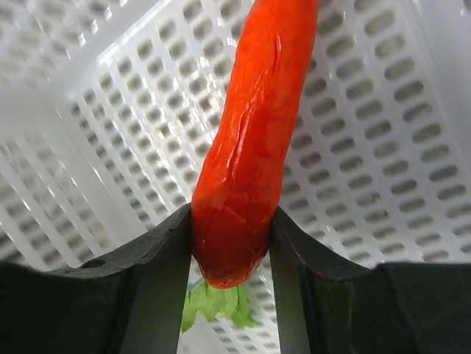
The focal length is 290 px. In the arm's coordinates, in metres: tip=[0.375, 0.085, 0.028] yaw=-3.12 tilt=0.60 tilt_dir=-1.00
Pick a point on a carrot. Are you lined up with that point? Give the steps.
Carrot: at (238, 192)
Going straight down, the gripper lands at: (230, 211)
Gap right in the image ≈ 0.014 m
Gap up in the image ≈ 0.024 m
Image right, in the arm's axes = (cos(yaw), sin(yaw)) = (cos(-3.12), sin(-3.12)) = (-1.000, -0.022)
Image up, in the arm's axes = (-sin(yaw), cos(yaw)) = (0.022, -1.000)
Move = gap right * image right + gap up * image up = 0.014 * (-1.000, -0.022) + 0.024 * (0.022, -1.000) = (-0.013, -0.024) m
Target = tip + move = (0.375, 0.085) + (-0.013, -0.024) = (0.362, 0.061) m
Distance to move = sqrt((-0.013)^2 + (-0.024)^2) = 0.027 m
Lined up (within 0.02 m)? 0.027 >= 0.02, so no
